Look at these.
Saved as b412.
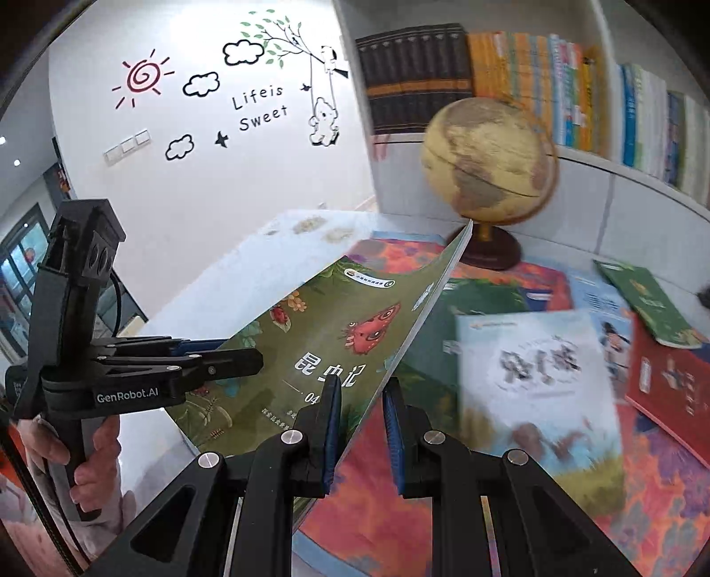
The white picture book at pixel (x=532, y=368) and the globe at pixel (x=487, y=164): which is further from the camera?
globe
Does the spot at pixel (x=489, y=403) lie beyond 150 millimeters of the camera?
Yes.
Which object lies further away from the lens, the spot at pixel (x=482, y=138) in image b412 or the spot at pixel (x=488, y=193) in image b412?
spot at pixel (x=488, y=193) in image b412
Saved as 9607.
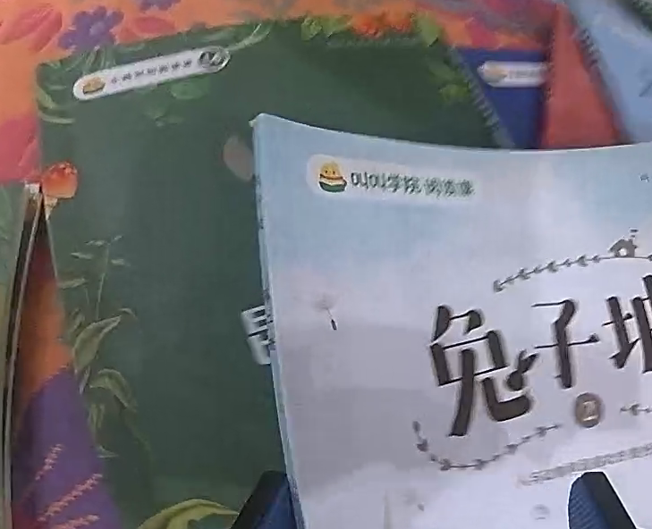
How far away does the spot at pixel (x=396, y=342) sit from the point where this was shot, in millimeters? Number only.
138
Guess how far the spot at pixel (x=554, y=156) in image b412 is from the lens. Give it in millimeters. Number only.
256
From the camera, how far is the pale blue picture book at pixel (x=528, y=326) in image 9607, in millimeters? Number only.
143
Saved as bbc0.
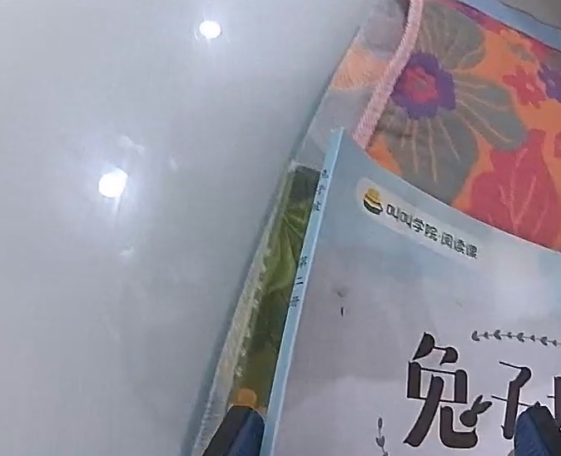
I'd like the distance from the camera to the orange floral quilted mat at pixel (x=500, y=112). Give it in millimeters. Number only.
237
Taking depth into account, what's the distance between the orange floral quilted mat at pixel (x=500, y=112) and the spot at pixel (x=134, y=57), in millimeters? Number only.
180
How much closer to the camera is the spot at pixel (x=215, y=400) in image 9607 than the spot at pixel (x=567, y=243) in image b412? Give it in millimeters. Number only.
267
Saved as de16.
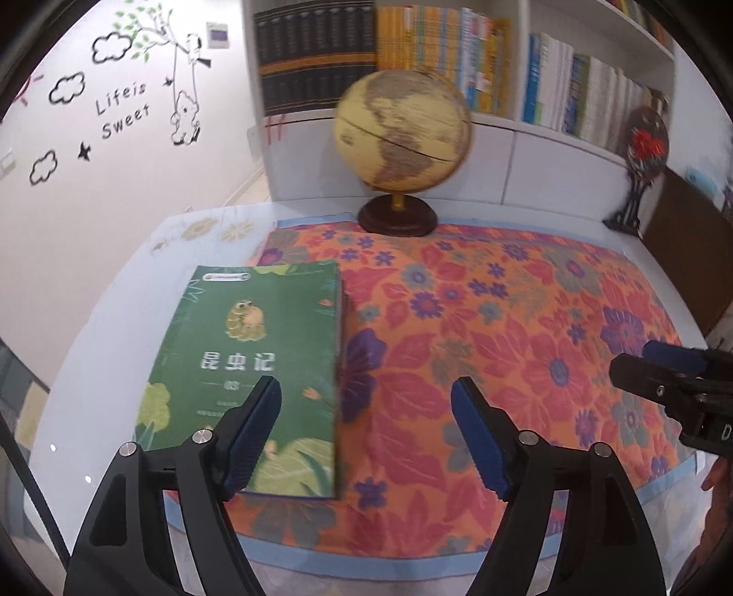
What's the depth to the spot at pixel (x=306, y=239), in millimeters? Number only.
424
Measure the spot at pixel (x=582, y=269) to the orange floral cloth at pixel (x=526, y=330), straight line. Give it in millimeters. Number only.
209
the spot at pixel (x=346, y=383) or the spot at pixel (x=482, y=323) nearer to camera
spot at pixel (x=346, y=383)
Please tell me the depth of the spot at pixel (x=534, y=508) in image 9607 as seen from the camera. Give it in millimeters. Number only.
126
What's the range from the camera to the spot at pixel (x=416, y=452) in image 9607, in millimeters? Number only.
129
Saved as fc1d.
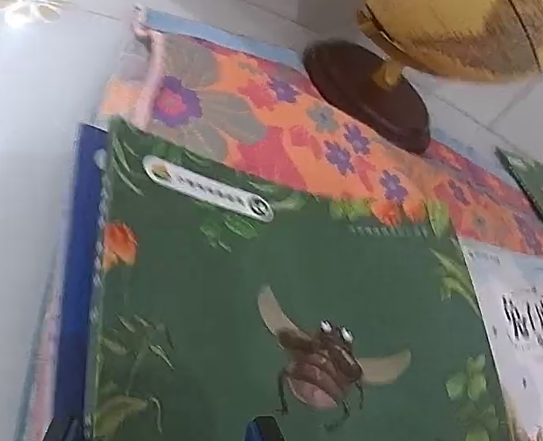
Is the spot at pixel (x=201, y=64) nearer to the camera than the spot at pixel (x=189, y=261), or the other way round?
spot at pixel (x=189, y=261)
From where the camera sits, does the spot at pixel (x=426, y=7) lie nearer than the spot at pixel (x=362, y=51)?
Yes.
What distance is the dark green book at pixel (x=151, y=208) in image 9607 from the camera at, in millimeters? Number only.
162
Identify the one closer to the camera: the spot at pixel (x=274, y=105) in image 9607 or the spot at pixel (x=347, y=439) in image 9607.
spot at pixel (x=347, y=439) in image 9607
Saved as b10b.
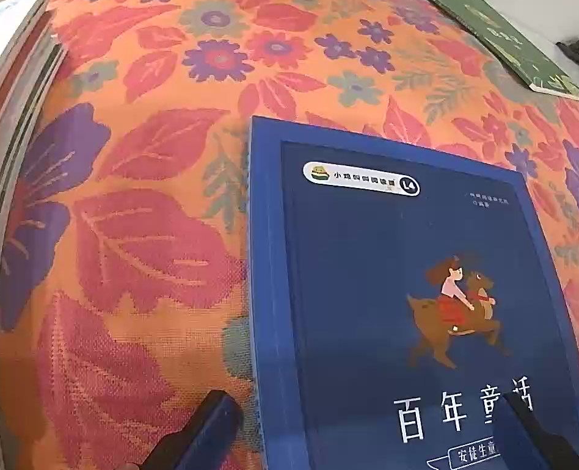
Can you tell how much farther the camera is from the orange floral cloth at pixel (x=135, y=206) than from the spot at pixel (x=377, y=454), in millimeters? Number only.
31
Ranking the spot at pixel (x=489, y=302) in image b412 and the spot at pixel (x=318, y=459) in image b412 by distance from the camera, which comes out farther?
spot at pixel (x=489, y=302) in image b412
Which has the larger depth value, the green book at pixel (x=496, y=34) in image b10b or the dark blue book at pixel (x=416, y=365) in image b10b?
green book
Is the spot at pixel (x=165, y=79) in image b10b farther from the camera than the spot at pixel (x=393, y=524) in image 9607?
Yes.
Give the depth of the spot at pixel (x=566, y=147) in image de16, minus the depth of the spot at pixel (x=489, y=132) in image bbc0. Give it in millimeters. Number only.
181
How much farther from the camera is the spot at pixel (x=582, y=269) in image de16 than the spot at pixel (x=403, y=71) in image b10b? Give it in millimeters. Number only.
134
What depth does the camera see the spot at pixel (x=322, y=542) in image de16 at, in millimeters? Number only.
160
